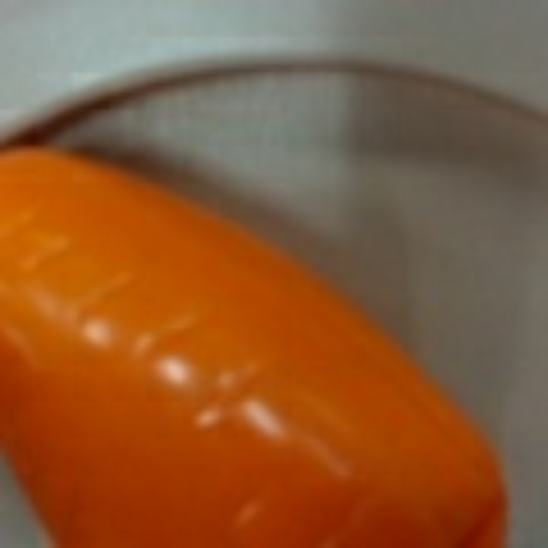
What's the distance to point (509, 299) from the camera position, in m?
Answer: 0.074 meters
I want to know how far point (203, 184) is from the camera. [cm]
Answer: 7.1 centimeters
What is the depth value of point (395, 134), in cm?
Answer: 6.9 centimeters
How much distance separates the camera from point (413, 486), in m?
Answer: 0.049 meters
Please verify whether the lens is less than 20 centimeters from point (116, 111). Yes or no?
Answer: Yes
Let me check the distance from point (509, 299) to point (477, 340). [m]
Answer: 0.006 meters
